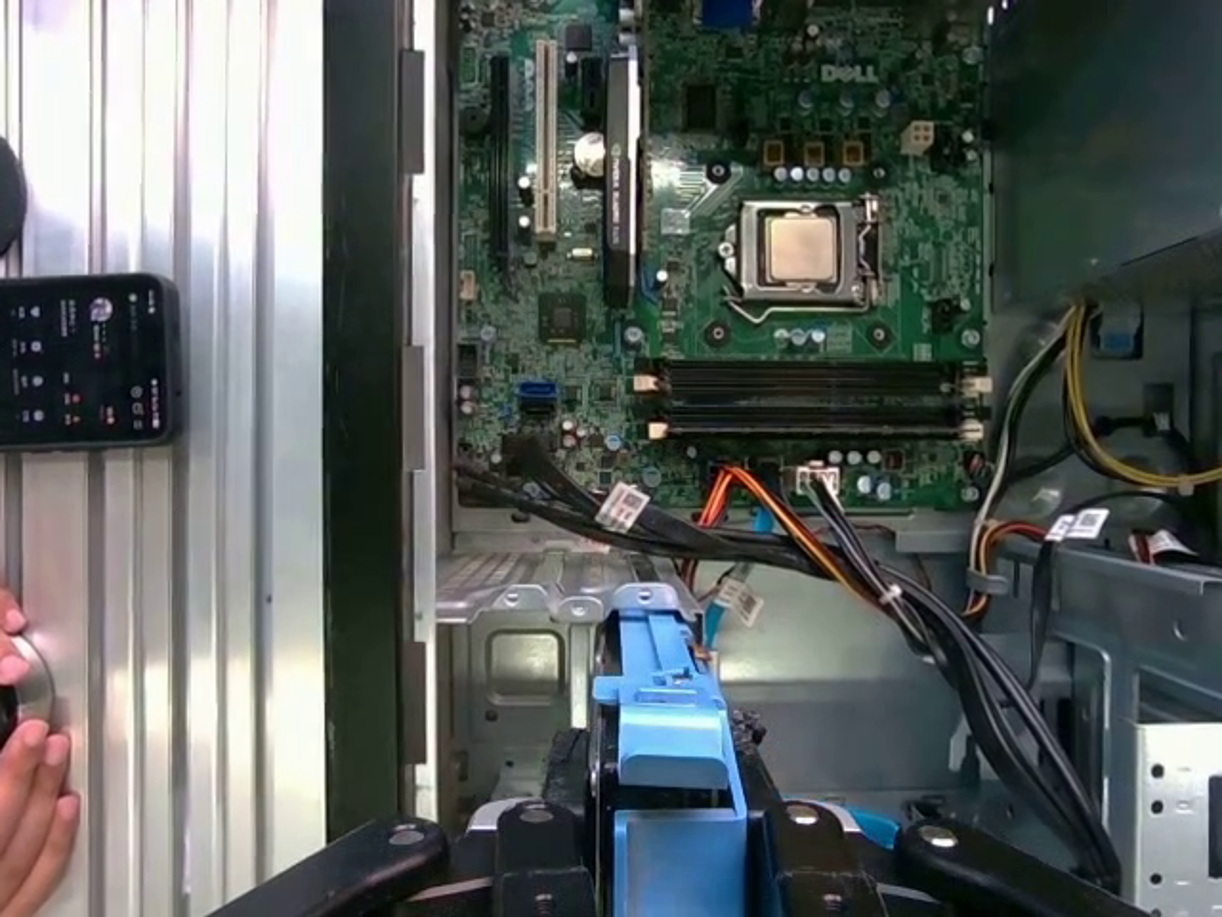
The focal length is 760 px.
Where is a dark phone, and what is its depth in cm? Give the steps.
Pixel: (86, 342)
Endpoints: (90, 276), (90, 447)
Span in pixels = 447 - 276 = 171 px
Physical span ≈ 7.9 cm
Depth = focal length * physical span / span in pixels = 760 * 7.9 / 171 = 35.1 cm
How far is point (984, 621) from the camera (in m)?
0.334
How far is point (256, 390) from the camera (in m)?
0.357
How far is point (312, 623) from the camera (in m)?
0.359
